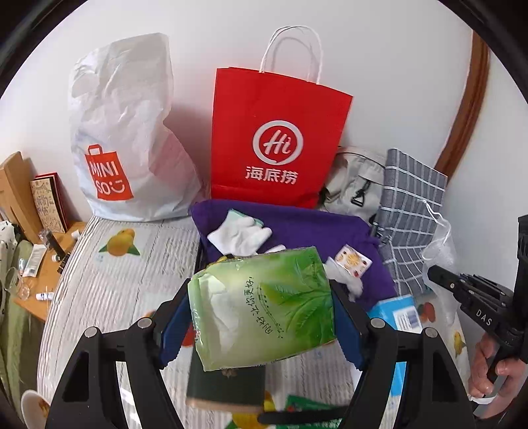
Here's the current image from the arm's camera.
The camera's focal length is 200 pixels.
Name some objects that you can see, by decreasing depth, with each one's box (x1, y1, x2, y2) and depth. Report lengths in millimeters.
- white backpack: [321, 147, 386, 223]; 409 mm
- purple cloth: [191, 200, 396, 311]; 399 mm
- gray plaid bag: [372, 149, 447, 296]; 375 mm
- white glove: [323, 257, 363, 301]; 333 mm
- white glove: [207, 211, 272, 256]; 325 mm
- red paper bag: [212, 68, 352, 208]; 314 mm
- red paper bag: [85, 145, 133, 201]; 245 mm
- blue box: [368, 295, 422, 396]; 239 mm
- dark green book: [186, 349, 265, 413]; 151 mm
- green packet: [188, 247, 335, 371]; 90 mm

